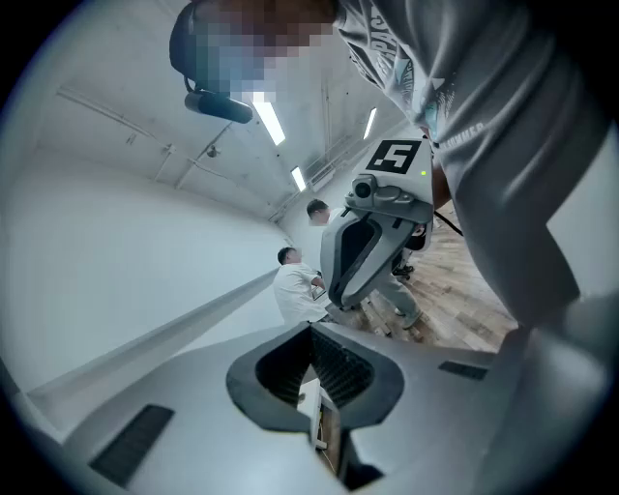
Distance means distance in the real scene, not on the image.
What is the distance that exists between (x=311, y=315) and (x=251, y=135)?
257.0cm

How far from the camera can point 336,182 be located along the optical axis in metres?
3.963

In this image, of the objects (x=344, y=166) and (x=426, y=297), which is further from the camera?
(x=344, y=166)

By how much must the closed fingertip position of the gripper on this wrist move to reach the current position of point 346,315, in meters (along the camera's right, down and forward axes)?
(0.572, 0.989, 1.991)

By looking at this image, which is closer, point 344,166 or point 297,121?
point 297,121

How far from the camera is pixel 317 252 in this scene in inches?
162.33

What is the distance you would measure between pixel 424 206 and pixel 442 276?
1.913 m

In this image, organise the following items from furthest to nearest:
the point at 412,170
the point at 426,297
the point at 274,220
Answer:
the point at 274,220 → the point at 426,297 → the point at 412,170

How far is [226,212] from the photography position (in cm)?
228.8

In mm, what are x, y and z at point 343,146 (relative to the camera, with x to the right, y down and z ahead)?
(936, -2759, 3423)

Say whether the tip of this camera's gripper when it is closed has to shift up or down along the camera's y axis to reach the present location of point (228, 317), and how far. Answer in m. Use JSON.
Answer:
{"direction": "down", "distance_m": 0.545}

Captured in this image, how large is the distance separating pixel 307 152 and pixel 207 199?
2.309 metres

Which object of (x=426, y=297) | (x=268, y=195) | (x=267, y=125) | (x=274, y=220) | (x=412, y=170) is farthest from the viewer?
(x=274, y=220)

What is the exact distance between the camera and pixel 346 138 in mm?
3211

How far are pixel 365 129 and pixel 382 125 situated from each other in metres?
0.568

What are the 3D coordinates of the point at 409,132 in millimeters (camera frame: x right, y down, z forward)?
(2659, -3065, 2805)

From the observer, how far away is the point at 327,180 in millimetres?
4037

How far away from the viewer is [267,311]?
1.576m

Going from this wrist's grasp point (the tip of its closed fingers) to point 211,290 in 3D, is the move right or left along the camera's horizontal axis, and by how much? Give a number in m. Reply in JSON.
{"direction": "left", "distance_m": 0.763}

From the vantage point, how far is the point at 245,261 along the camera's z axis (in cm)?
170.0

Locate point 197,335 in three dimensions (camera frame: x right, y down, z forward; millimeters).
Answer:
(-755, 597, 760)

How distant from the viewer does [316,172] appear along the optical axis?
3.830 metres

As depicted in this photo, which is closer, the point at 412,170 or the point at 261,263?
the point at 412,170

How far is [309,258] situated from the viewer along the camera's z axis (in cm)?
416.9

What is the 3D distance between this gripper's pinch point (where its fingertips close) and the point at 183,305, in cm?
102.0

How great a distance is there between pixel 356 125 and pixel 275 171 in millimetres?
2432

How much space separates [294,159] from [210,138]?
74.79 inches
